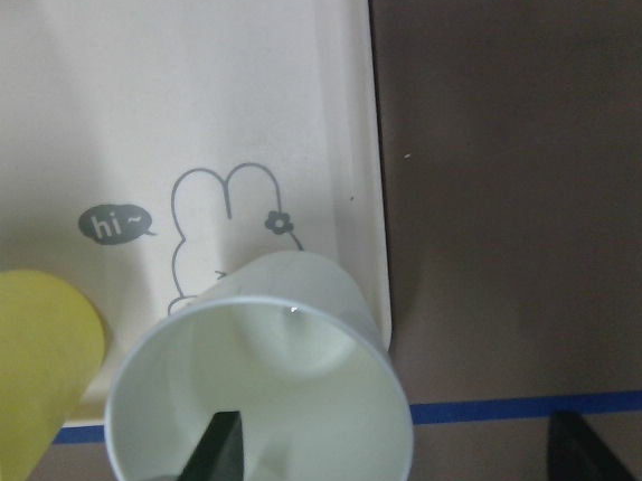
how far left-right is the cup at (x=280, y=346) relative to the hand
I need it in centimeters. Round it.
Centering the tool tip on the cup at (x=280, y=346) calls for a sideways translation of 5 cm to the left.

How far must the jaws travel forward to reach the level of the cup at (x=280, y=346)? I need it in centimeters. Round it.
The axial distance from the jaws to the cup at (x=280, y=346) is 5 cm.

